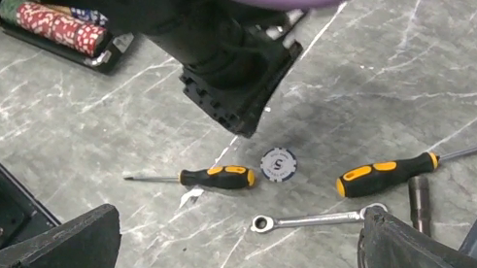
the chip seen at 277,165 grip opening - 4.0cm.
